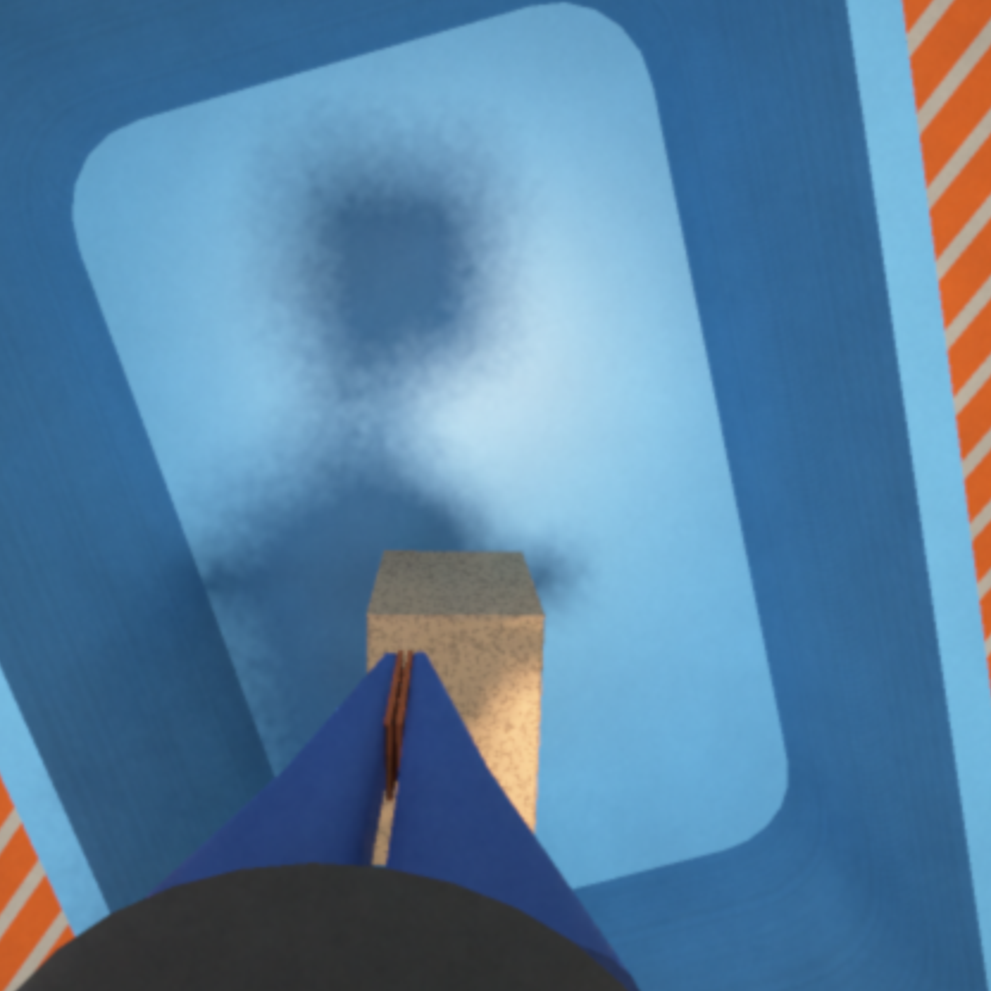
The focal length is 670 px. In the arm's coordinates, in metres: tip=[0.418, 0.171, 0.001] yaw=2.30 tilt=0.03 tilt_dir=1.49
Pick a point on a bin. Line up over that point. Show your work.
Bin: at (410, 320)
Where the gripper would land: (411, 637)
Offset right in the picture ≈ -0.001 m
Offset up in the picture ≈ 0.067 m
Picture right, in the arm's axes = (cos(yaw), sin(yaw)) = (cos(2.30), sin(2.30)) = (-0.666, 0.746)
Picture up, in the arm's axes = (-sin(yaw), cos(yaw)) = (-0.746, -0.666)
Move = offset right × picture right + offset up × picture up = -0.001 × (-0.666, 0.746) + 0.067 × (-0.746, -0.666) = (-0.049, -0.045) m
New position = tip + move = (0.418, 0.171) + (-0.049, -0.045) = (0.369, 0.126) m
Distance to move = √((-0.049)² + (-0.045)²) = 0.067 m
Lined up to begin with (within 0.02 m)? 0.067 ≥ 0.02, so no
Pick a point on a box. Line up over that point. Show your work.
Box: at (470, 651)
Where the gripper would land: (411, 637)
Offset right in the picture ≈ 0.013 m
Offset up in the picture ≈ -0.004 m
Picture right, in the arm's axes = (cos(yaw), sin(yaw)) = (cos(2.30), sin(2.30)) = (-0.666, 0.746)
Picture up, in the arm's axes = (-sin(yaw), cos(yaw)) = (-0.746, -0.666)
Move = offset right × picture right + offset up × picture up = 0.013 × (-0.666, 0.746) + (-0.004) × (-0.746, -0.666) = (-0.006, 0.012) m
New position = tip + move = (0.418, 0.171) + (-0.006, 0.012) = (0.412, 0.183) m
Distance to move = √((-0.006)² + 0.012²) = 0.013 m
Lined up to begin with (within 0.02 m)? 0.013 < 0.02, so yes
